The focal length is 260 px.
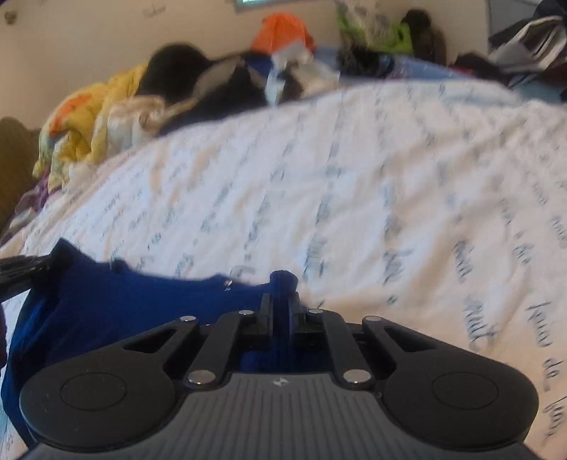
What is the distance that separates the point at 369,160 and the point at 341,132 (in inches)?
3.54

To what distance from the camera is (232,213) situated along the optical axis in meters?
0.296

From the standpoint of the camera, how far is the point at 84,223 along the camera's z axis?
41.7 cm

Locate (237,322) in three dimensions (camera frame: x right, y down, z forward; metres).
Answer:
(-0.015, 0.029, 0.086)

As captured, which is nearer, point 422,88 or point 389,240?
point 389,240

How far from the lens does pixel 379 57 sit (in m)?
0.640

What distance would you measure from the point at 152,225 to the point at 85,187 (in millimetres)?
389

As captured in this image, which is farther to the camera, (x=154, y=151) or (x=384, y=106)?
(x=154, y=151)

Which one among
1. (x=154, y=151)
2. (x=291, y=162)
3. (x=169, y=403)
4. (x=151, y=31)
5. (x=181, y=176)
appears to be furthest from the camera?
(x=151, y=31)

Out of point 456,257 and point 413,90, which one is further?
point 413,90

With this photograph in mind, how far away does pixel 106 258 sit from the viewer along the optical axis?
312mm

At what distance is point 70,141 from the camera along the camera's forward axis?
2.175 feet

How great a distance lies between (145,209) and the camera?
365mm

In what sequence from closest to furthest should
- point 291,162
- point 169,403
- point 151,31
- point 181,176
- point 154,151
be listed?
point 169,403, point 291,162, point 181,176, point 154,151, point 151,31

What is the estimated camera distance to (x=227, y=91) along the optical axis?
0.619m

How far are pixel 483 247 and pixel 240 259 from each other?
0.220m

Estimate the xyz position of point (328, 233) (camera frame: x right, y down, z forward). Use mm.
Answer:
(42, -3, 236)

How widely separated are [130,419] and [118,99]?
97.1 cm

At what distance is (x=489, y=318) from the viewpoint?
0.138 meters

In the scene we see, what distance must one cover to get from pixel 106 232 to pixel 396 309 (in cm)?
41.6

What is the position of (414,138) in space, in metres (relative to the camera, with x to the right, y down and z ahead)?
(0.178, -0.132, 0.305)

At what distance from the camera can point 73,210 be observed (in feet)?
1.572

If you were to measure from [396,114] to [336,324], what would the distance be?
0.395m
